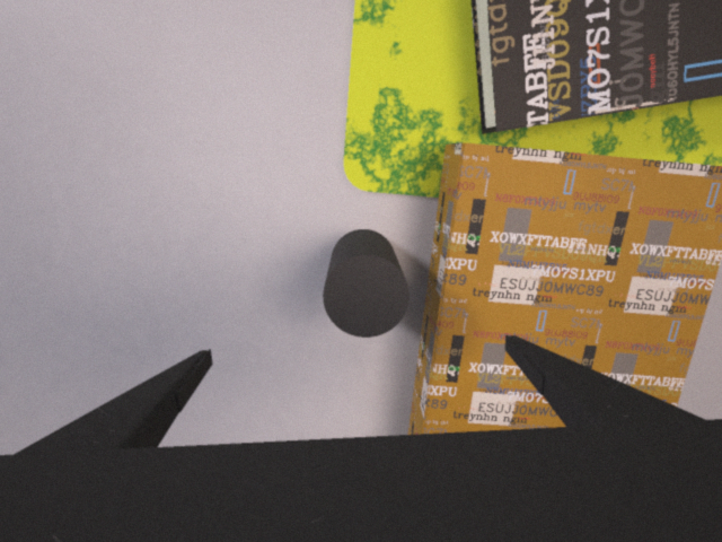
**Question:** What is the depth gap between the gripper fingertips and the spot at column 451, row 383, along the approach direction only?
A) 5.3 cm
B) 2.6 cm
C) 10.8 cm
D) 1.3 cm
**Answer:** A) 5.3 cm

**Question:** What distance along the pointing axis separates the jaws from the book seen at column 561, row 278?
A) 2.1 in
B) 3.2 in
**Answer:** A) 2.1 in

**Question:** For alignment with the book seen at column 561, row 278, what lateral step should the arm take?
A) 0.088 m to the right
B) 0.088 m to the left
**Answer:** A) 0.088 m to the right

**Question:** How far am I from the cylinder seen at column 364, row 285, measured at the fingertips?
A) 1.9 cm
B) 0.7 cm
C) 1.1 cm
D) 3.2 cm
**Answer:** D) 3.2 cm

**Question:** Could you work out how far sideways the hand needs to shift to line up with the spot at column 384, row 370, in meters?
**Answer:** 0.015 m to the right

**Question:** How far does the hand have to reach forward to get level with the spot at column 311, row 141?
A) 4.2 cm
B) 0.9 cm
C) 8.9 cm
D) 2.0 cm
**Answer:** C) 8.9 cm

